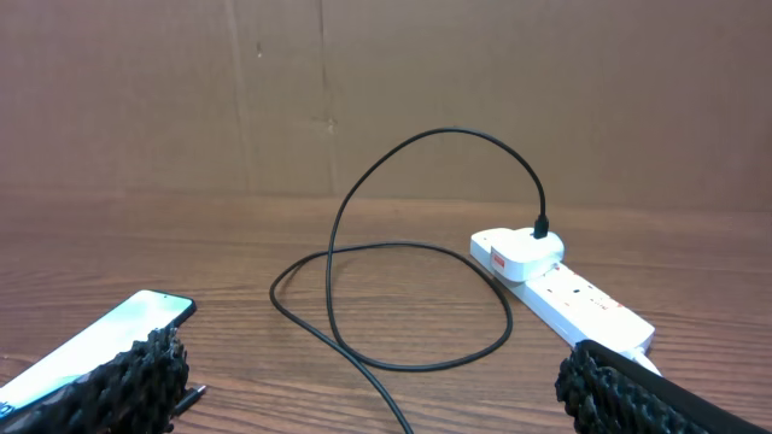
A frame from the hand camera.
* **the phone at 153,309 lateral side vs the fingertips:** Left
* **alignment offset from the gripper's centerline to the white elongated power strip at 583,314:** Right 7 inches / down 6 inches
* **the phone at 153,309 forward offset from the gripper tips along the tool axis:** 9 inches
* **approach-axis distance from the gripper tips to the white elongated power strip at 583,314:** 8 inches
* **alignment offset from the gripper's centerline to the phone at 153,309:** Left 9 inches / down 7 inches
